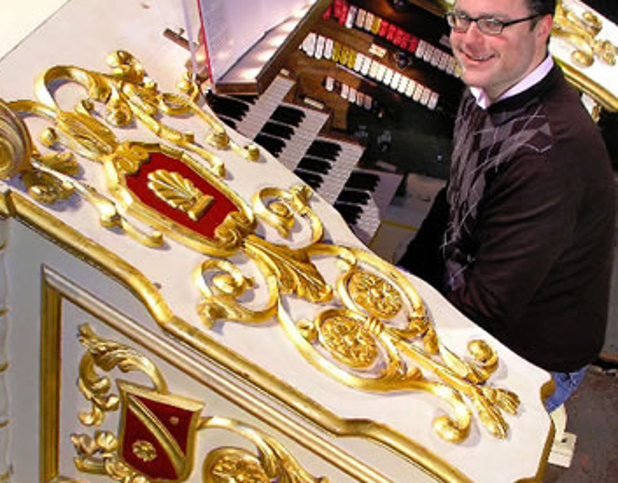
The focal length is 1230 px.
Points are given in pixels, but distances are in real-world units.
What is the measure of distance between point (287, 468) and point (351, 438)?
0.18m

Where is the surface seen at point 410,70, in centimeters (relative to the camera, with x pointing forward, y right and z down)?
(418, 35, -58)

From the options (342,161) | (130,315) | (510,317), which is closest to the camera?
(130,315)

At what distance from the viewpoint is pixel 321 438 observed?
8.12 feet

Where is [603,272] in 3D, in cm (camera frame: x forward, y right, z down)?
(316, 76, 8)

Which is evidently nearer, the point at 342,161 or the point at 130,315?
the point at 130,315

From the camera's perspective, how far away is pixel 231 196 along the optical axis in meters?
2.67

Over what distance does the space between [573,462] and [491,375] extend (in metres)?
1.42

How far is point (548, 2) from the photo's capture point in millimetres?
2927

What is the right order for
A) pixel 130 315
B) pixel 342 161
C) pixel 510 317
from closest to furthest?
1. pixel 130 315
2. pixel 510 317
3. pixel 342 161

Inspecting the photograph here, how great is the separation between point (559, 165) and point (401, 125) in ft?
4.76

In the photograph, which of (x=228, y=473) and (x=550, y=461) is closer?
(x=228, y=473)

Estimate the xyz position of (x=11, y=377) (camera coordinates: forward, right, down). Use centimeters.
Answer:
(265, -64, 29)

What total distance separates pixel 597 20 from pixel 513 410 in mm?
2076

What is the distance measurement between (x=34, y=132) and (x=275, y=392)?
0.75 meters

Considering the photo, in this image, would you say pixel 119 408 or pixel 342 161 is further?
pixel 342 161

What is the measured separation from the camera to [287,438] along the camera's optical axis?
2516 mm

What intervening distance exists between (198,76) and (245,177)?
0.42 meters

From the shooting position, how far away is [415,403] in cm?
246

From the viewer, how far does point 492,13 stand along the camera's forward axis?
292 cm

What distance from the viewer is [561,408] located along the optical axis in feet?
12.7

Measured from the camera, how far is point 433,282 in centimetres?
343

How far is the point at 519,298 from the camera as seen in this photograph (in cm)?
296
